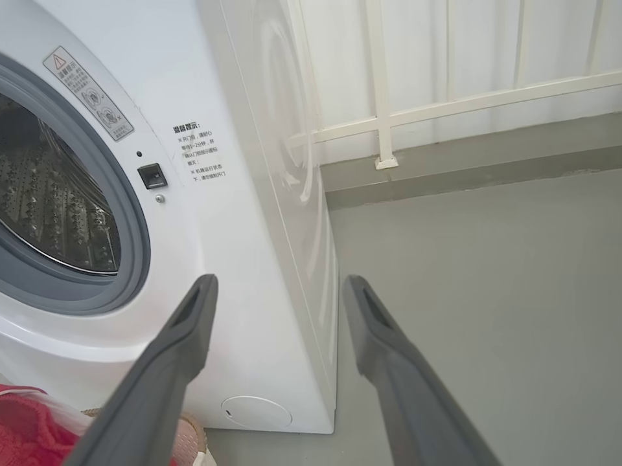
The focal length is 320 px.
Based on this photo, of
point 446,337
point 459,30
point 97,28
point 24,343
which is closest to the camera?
point 97,28

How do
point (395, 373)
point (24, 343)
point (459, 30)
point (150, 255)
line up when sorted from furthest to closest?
point (459, 30) > point (24, 343) > point (150, 255) > point (395, 373)

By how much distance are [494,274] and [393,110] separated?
22.12 inches

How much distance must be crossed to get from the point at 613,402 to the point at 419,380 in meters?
0.60

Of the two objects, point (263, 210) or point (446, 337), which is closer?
point (263, 210)

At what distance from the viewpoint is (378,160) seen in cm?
109.4

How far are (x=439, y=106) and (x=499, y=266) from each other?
20.01 inches

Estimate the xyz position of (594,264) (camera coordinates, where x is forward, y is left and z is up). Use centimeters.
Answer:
(68.5, -56.6, -6.3)

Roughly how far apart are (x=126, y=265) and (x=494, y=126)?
1.15 metres

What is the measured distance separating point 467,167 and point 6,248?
3.612 feet

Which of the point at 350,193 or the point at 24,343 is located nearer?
the point at 24,343

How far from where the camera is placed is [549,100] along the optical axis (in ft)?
3.37

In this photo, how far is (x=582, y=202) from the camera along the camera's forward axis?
2.789 ft

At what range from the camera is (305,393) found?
16.42 inches

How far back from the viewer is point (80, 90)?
23.7 centimetres

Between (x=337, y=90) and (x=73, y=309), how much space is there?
34.60 inches

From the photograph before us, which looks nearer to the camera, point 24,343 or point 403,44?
point 24,343

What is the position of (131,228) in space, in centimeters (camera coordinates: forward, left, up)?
(31.1, 18.8, 0.4)

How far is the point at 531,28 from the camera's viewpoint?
872 millimetres

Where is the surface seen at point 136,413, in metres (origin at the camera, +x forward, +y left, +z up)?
(0.056, 0.033, -0.034)

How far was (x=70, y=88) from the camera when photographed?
0.24 meters

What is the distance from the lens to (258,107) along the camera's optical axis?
28.4 cm

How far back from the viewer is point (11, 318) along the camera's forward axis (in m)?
0.42
